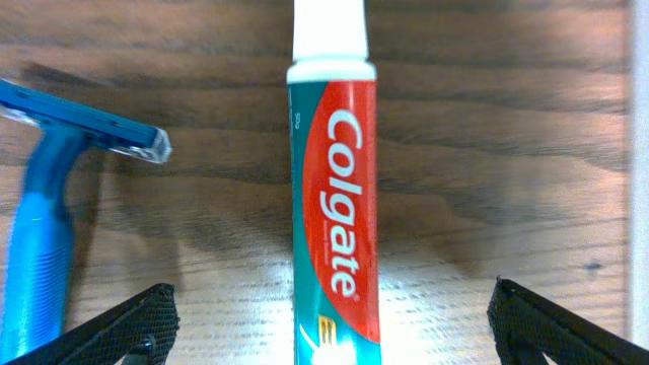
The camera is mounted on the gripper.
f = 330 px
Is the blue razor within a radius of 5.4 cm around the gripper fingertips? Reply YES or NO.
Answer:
NO.
